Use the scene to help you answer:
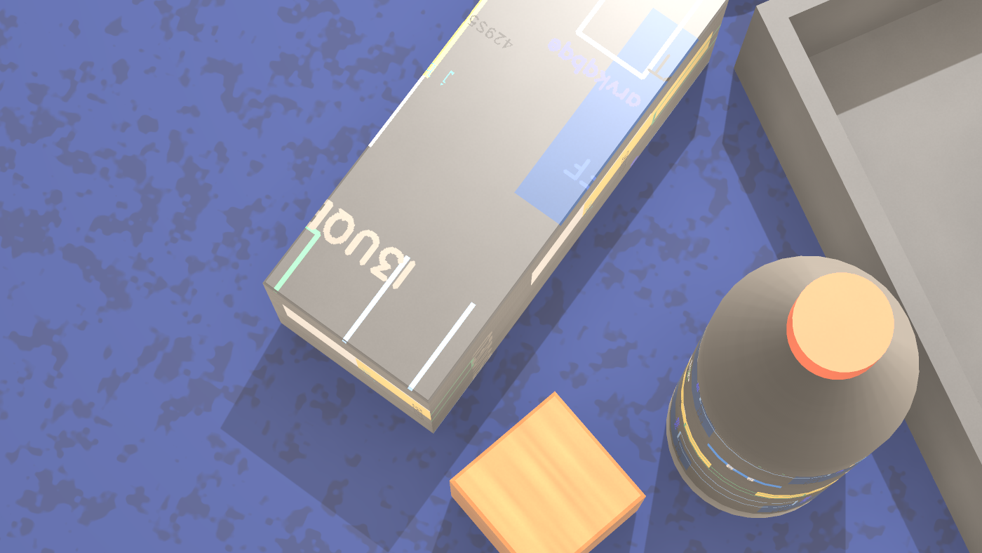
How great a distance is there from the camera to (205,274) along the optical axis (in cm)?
86.9

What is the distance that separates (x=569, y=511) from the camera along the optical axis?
79.8 cm

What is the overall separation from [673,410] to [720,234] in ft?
0.28

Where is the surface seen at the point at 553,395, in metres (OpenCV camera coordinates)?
(0.023, 0.044, 0.808)

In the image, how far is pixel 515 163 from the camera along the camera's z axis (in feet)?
2.63

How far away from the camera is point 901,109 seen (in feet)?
2.89

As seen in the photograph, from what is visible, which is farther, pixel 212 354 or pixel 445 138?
pixel 212 354

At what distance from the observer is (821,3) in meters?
0.81

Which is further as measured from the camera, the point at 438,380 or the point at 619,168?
the point at 619,168

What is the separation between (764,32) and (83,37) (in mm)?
276

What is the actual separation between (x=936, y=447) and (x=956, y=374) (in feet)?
0.17

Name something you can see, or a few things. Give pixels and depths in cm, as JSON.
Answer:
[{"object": "bottle", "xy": [791, 386], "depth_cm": 67.6}]

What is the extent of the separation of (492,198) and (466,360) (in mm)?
59

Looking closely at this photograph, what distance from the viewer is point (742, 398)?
695 millimetres

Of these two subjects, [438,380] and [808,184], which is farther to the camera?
[808,184]

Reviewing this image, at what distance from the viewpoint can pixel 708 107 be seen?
0.88 metres

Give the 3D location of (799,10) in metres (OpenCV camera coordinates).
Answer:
(0.114, -0.099, 0.814)

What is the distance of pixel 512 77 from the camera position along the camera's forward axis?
0.81m
